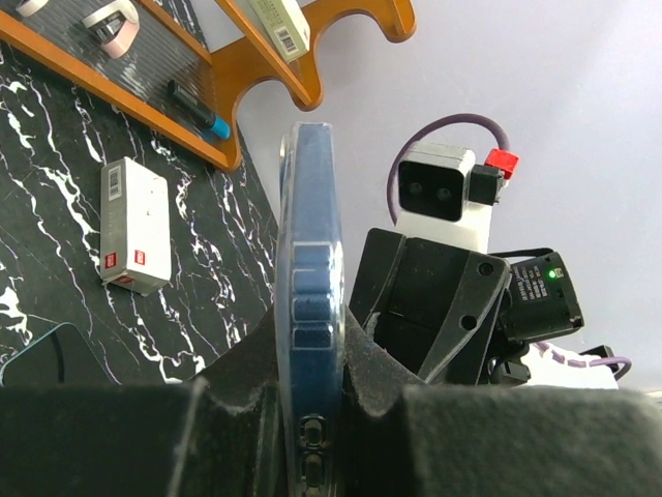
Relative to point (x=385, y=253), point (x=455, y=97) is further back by 41 cm.
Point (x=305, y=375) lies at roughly 8 cm from the camera.
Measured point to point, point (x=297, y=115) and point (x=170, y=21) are 24 cm apart.
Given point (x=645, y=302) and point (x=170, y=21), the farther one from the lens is point (x=645, y=302).
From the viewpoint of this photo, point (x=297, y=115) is 74 cm away.
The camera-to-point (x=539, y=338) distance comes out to 33 cm.
